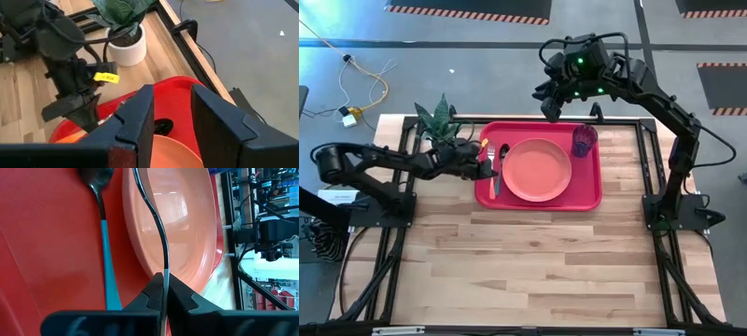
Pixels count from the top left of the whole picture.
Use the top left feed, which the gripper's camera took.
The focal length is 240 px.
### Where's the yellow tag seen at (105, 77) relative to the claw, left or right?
Left

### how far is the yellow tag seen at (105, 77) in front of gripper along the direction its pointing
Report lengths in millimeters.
282mm

